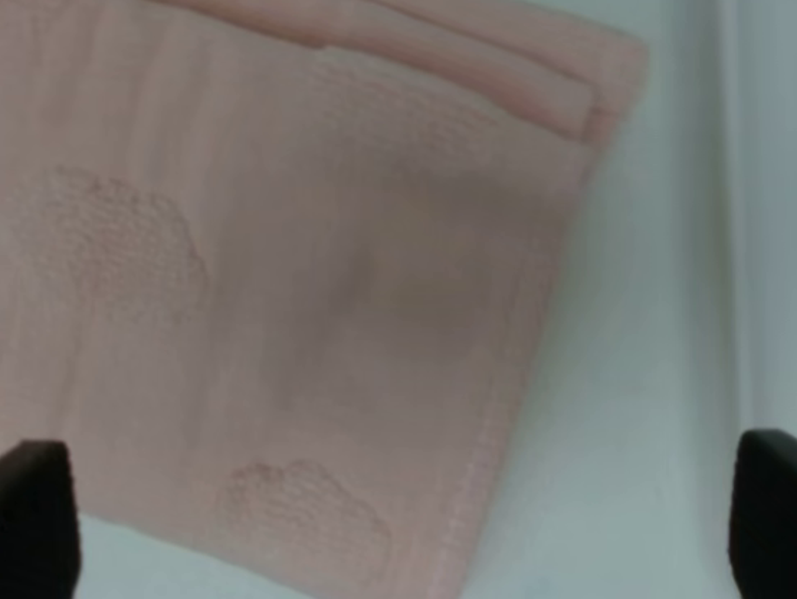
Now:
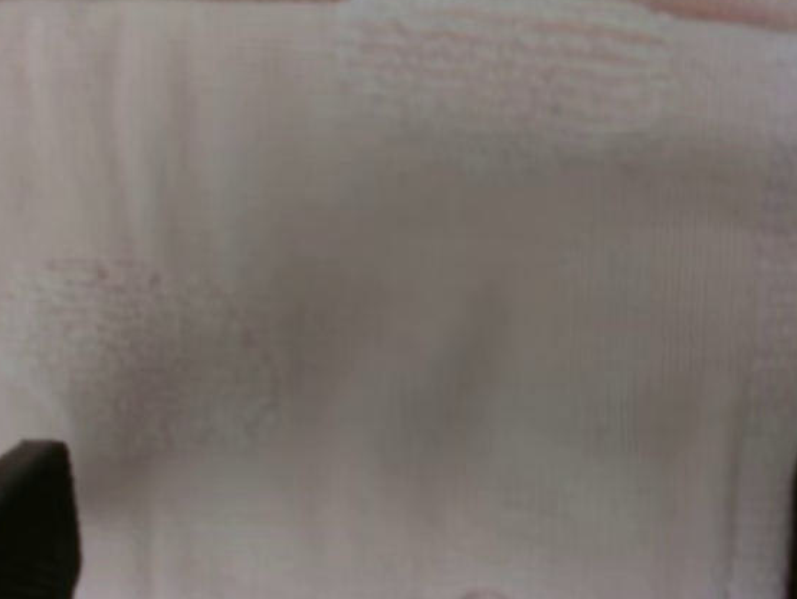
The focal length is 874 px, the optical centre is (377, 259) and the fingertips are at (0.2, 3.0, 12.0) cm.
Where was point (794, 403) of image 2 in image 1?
[528, 362]
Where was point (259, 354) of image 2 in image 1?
[199, 265]
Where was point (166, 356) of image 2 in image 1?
[128, 254]
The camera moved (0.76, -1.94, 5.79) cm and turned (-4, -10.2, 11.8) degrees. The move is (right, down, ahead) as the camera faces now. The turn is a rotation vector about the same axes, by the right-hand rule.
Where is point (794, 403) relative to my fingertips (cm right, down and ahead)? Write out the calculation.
Match in image 1: (528, 362)
Lens distortion: small
Corrected for the turn = (528, 362) rotated by (4, 10.2, -11.8) degrees = (706, 253)
Disparity in y = 253 - 403 = -150 px
Pixels from centre = 253 - 259 = -6 px
Depth = (focal length × move down - pixels from centre × move ahead) / disparity = (874 × (-1.94) - (-6) × 5.79) / (-150) = (-1695.56 - (-34.74)) / (-150) = -1660.82 / (-150) = 11.1 cm
Right of the camera = (x - centre x) × depth / focal length = (794 - 377) × 11.1 / 874 = 5.3 cm
Down from the camera = (y - centre y) × depth / focal length = (403 - 259) × 11.1 / 874 = 1.8 cm
From the fingertips = (right, down, depth) - fingertips = (5.3, 1.8, 11.1) - (0.2, 3.0, 12.0) = (5.1, -1.2, -0.9) cm
Between the fingers? maybe
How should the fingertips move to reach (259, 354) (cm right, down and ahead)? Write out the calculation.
Match in image 1: (199, 265)
Lens distortion: small
Corrected for the turn = (199, 265) rotated by (4, 10.2, -11.8) degrees = (355, 224)
Disparity in y = 224 - 354 = -130 px
Pixels from centre = 224 - 259 = -35 px
Depth = (focal length × move down - pixels from centre × move ahead) / disparity = (874 × (-1.94) - (-35) × 5.79) / (-130) = (-1695.56 - (-202.65)) / (-130) = -1492.91 / (-130) = 11.5 cm
Right of the camera = (x - centre x) × depth / focal length = (259 - 377) × 11.5 / 874 = -1.6 cm
Down from the camera = (y - centre y) × depth / focal length = (354 - 259) × 11.5 / 874 = 1.2 cm
From the fingertips = (right, down, depth) - fingertips = (-1.6, 1.2, 11.5) - (0.2, 3.0, 12.0) = (-1.8, -1.8, -0.5) cm
Between the fingers? maybe
